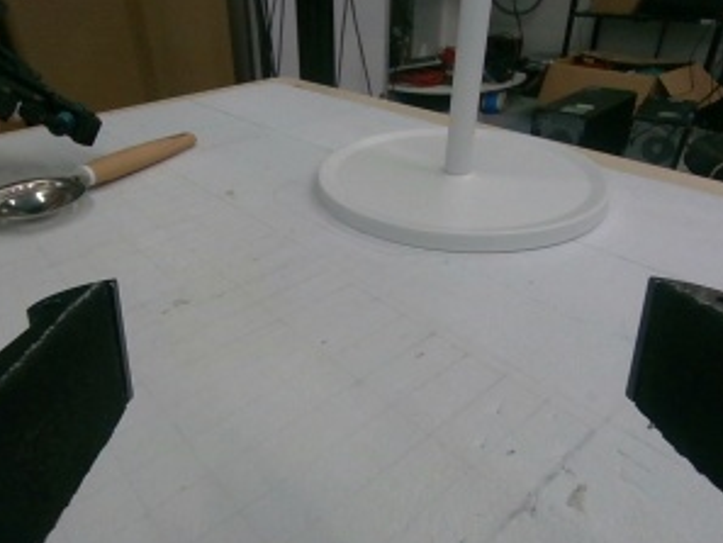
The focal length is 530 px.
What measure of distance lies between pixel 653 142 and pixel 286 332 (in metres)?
1.733

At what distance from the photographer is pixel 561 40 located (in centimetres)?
317.9

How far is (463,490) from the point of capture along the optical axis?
0.176 metres

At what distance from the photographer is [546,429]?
0.655 ft

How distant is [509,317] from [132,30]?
1.777m

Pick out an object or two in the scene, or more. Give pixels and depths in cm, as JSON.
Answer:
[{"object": "spoon", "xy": [86, 178], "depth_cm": 39.1}, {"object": "table", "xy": [273, 342], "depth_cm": 24.2}]

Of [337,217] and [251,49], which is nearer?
[337,217]

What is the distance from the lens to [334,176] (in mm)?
392

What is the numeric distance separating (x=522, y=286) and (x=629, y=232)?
0.100 metres

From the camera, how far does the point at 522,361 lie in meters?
0.232

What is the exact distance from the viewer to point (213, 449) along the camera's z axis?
0.618 feet

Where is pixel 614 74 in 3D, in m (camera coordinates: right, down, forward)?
(1.049, -0.822, 2.291)

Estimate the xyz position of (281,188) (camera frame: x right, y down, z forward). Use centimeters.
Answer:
(-6.2, -6.3, 40.1)

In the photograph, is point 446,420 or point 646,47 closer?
point 446,420

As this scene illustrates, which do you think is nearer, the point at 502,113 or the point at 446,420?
the point at 446,420

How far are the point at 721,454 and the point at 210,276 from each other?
25.5cm

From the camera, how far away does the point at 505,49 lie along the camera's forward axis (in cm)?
315.0

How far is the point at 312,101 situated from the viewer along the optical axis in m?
0.631
